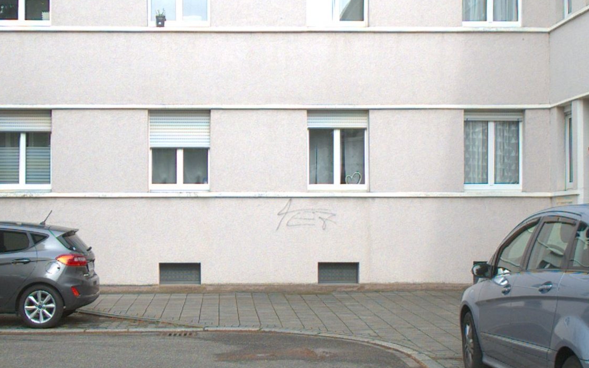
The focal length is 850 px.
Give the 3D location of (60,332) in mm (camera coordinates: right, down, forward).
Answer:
(-3234, 1954, 11568)

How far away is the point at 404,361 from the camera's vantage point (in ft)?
30.7

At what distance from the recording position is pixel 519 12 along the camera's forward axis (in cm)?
1700

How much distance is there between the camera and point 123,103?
52.7 feet

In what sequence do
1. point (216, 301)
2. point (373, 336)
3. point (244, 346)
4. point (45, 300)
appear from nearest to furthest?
1. point (244, 346)
2. point (373, 336)
3. point (45, 300)
4. point (216, 301)

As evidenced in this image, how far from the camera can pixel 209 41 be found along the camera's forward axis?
1625 centimetres

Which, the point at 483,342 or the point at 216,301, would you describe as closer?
the point at 483,342

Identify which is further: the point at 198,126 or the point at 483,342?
the point at 198,126

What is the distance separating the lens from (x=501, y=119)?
1689 centimetres

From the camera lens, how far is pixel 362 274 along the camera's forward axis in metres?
16.4

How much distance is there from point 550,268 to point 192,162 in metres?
10.6

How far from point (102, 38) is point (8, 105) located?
215cm

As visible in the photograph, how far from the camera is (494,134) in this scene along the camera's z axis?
16936 millimetres

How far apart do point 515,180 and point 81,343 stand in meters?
9.86

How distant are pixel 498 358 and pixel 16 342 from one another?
5.89 m

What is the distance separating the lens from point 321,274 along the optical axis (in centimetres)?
1648

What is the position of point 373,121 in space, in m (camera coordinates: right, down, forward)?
(1.50, -1.15, 16.53)

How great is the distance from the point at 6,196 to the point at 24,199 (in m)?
0.35

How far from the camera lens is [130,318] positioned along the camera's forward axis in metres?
13.0

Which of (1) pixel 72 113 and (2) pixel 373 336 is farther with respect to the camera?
(1) pixel 72 113

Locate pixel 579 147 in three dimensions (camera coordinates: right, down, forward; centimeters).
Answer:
(526, -64, 1622)

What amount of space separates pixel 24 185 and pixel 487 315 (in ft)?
35.2

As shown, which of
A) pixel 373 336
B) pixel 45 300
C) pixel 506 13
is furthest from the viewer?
pixel 506 13
